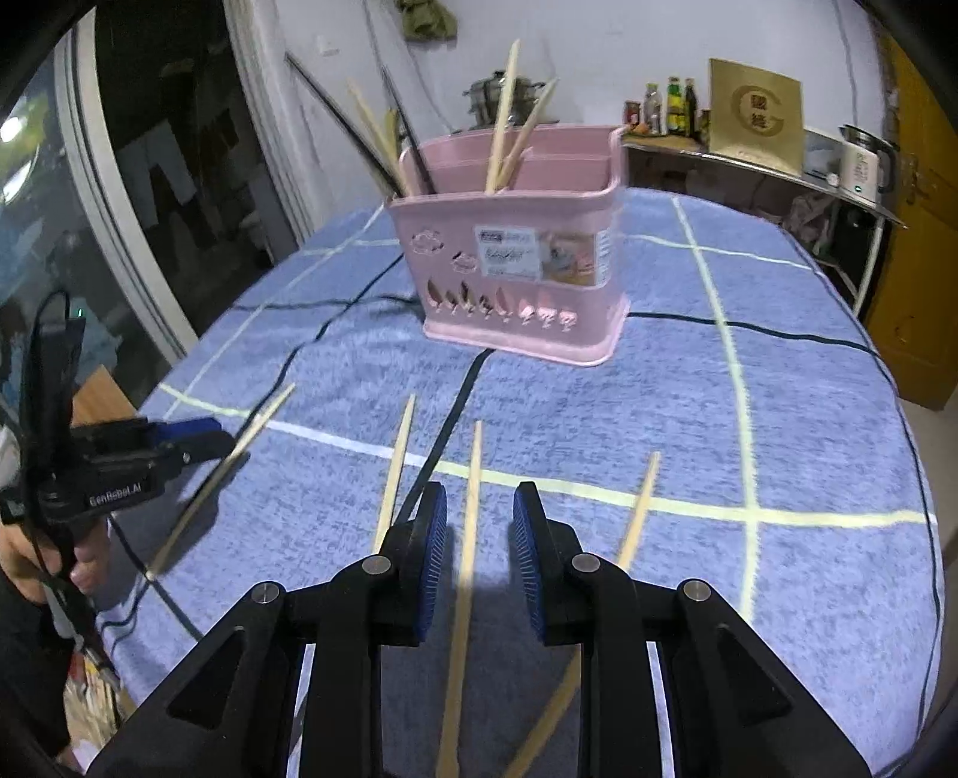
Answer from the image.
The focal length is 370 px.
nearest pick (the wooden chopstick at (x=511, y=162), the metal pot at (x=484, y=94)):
the wooden chopstick
